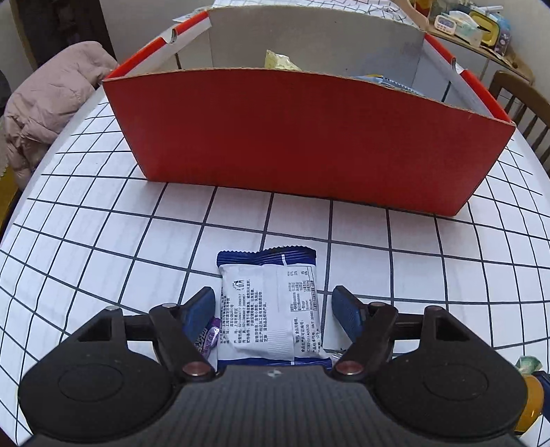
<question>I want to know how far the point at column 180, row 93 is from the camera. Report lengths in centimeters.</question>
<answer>Depth: 13.1 centimeters.</answer>
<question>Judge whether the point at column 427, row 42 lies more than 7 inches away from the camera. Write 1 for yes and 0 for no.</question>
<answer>1</answer>
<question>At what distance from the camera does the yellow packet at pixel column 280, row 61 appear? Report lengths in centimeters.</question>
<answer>Roughly 24.1 centimeters.</answer>
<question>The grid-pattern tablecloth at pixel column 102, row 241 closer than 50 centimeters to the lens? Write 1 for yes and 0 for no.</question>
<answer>1</answer>
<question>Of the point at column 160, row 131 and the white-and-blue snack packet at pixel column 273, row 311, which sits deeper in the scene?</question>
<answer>The more distant is the point at column 160, row 131.</answer>
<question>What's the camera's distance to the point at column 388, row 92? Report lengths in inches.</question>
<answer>Roughly 4.3 inches.</answer>
